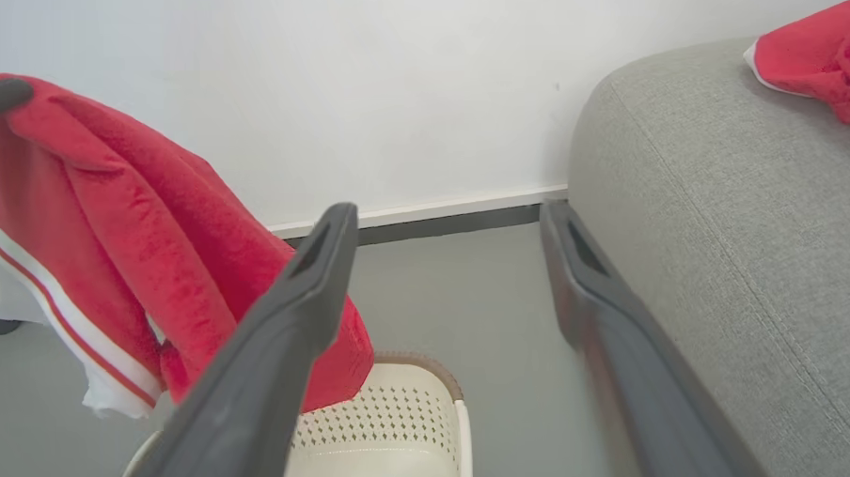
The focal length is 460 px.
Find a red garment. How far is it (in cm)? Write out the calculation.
Position in the image: (128, 239)
Edge pixels: (41, 313), (174, 143)
Size in pixels = sqrt((174 - 41)**2 + (313 - 143)**2) = 216 px
Physical size ~ 10.9 cm
Distance = focal length * physical size / size in pixels = 460 * 10.9 / 216 = 23.2 cm
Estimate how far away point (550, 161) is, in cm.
74.7
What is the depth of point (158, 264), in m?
0.223
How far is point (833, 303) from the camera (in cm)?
25.4
